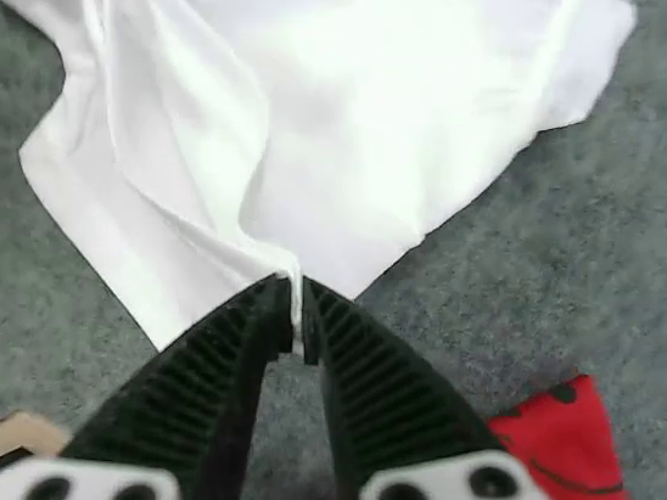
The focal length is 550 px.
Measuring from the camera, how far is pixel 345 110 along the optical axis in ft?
0.655

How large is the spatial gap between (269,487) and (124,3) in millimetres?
185

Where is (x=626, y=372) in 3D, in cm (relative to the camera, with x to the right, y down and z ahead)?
(13.2, 5.5, 25.9)

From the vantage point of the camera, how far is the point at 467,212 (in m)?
0.227

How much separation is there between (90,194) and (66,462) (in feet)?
0.417

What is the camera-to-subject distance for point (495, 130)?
206mm

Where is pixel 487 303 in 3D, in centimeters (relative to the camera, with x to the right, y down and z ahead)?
(6.4, 2.2, 23.6)

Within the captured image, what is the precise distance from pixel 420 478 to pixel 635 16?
232 mm

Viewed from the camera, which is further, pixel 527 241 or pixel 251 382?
pixel 527 241

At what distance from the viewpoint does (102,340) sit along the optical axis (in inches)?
7.80

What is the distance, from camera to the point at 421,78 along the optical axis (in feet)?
0.671

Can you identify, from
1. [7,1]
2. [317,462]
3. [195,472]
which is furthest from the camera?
[317,462]

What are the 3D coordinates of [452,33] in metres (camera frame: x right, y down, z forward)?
(0.044, -0.080, 0.205)

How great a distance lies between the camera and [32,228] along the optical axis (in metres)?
0.187

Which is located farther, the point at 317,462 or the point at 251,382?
the point at 317,462

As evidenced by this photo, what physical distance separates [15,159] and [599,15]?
218 mm

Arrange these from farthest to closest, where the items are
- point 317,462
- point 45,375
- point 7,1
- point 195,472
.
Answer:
point 317,462 > point 45,375 > point 7,1 > point 195,472

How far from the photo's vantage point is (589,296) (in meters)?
0.247

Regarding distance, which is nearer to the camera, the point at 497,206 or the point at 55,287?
the point at 55,287

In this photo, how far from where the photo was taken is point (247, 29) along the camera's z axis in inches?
7.45

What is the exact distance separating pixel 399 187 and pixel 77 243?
117 millimetres

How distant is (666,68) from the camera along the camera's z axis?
24.0cm

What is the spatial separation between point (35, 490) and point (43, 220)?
0.135 m
